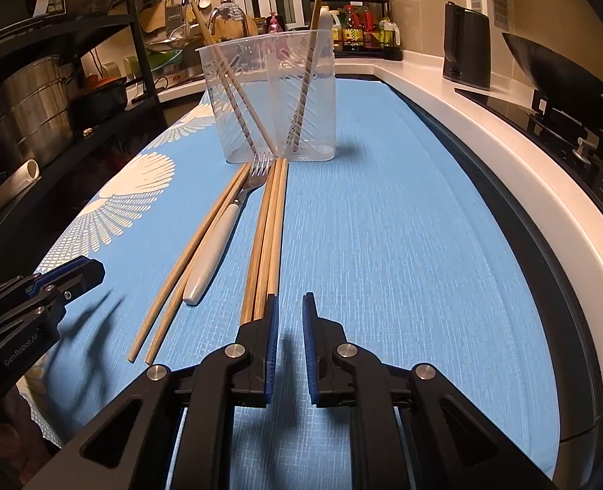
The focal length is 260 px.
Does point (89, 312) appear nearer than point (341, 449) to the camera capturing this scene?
No

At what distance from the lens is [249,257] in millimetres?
183

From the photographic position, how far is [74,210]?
534mm

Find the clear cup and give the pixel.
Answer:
(273, 93)

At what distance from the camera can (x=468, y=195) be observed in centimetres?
22.1

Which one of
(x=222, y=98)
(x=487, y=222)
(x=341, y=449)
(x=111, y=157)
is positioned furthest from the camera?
(x=111, y=157)

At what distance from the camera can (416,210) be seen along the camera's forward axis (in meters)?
0.210

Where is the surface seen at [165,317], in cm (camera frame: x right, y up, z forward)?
(-9.0, -4.9, 14.7)

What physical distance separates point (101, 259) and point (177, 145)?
257 mm

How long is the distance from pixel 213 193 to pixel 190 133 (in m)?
0.247

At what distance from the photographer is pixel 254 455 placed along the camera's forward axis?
9.2 cm

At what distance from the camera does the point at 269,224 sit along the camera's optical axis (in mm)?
205

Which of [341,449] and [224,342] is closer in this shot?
[341,449]

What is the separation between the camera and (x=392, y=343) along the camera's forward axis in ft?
0.434

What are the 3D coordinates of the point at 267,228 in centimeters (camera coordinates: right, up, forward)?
(-2.7, 1.3, 20.1)

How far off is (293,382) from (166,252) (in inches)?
5.96

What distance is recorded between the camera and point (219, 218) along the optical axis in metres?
0.212

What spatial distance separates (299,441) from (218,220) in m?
0.179
